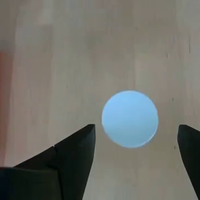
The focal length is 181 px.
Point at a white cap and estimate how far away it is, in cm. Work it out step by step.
Location: (130, 119)
Endpoints: (101, 119), (158, 119)
Apparent span = 158 - 101 = 57 px
Actual span ≈ 3.6 cm
Depth = focal length × actual span / apparent span = 181 × 3.6 / 57 = 11.4 cm
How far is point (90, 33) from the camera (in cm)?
20.3
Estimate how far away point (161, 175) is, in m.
0.17
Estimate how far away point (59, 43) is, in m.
0.20
